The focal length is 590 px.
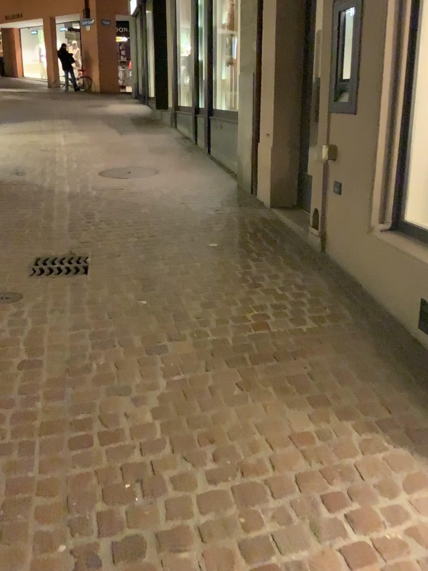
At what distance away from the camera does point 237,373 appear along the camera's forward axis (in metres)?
2.58

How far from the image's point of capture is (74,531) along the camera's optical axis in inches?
68.7

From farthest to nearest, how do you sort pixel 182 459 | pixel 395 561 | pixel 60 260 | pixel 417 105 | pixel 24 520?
pixel 60 260 → pixel 417 105 → pixel 182 459 → pixel 24 520 → pixel 395 561

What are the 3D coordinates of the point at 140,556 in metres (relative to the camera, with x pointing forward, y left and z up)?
(1.65, 0.21, -0.76)

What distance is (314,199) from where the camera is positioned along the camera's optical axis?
163 inches

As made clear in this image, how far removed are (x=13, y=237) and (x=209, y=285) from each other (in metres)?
1.84

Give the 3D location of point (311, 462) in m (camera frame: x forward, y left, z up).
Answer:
(2.00, -0.34, -0.61)

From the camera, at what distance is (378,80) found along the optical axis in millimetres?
3153

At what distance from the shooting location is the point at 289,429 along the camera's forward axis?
7.17ft

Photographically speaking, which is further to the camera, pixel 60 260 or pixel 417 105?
pixel 60 260

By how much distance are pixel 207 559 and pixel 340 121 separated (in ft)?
9.37

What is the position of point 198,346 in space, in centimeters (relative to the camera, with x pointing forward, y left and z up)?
(283, 7, -29)

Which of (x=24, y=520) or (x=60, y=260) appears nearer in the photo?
(x=24, y=520)

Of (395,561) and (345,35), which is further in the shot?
(345,35)

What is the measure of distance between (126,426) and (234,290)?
4.61 feet

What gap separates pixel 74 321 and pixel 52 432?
0.98 meters

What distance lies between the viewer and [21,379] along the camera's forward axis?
2541 millimetres

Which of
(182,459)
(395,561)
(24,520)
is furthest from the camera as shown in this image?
(182,459)

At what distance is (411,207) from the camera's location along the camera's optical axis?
130 inches

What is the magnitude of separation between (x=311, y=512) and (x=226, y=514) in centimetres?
26

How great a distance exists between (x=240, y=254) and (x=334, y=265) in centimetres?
65

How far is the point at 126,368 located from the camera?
2.64 m

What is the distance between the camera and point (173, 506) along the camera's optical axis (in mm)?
1830
